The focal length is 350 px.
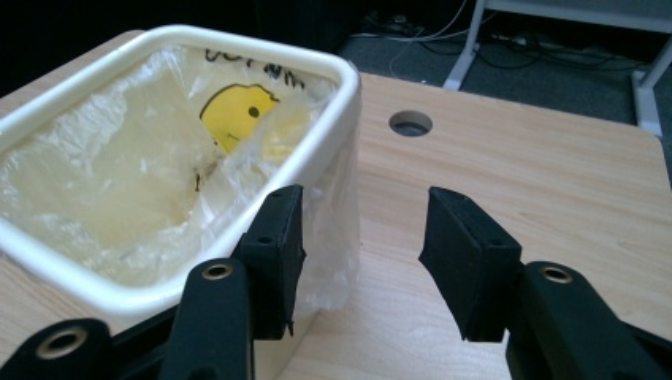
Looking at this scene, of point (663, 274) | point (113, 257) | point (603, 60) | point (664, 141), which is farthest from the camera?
point (603, 60)

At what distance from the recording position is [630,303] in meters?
0.25

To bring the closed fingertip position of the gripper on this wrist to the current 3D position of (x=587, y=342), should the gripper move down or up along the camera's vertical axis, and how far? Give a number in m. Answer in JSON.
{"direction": "down", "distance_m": 0.016}

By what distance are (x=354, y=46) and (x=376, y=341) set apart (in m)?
1.87

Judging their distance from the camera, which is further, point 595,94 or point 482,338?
point 595,94

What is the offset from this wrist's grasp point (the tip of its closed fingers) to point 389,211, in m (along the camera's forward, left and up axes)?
(0.204, -0.040, -0.013)

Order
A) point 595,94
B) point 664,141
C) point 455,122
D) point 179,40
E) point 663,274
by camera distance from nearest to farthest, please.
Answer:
point 179,40, point 663,274, point 455,122, point 664,141, point 595,94

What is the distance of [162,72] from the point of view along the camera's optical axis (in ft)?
0.74

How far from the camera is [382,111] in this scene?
41.7cm

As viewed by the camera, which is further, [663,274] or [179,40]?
[663,274]

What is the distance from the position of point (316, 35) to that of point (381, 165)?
1.42 meters

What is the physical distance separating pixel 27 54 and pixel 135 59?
106.4 cm

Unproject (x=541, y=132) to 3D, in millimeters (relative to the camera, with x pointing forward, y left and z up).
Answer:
(379, -228, 64)

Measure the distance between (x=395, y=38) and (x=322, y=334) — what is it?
1948 mm

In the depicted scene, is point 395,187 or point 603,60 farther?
point 603,60

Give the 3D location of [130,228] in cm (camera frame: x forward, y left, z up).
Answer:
(22.9, 13.7, -2.6)

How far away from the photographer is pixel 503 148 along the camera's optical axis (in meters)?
0.36

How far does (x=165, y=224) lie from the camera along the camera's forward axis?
25.1 cm

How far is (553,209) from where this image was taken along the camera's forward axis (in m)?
0.31

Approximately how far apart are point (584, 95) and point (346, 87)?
1739mm

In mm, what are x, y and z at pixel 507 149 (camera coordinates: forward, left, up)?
(363, -182, 43)

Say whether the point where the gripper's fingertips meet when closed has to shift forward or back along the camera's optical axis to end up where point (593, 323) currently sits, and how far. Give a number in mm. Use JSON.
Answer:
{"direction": "back", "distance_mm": 58}

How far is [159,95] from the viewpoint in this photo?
0.756 ft

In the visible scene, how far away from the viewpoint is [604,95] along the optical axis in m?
1.49

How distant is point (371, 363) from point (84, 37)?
1.31m

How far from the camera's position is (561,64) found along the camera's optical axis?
167.4 cm

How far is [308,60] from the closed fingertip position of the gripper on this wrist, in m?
0.12
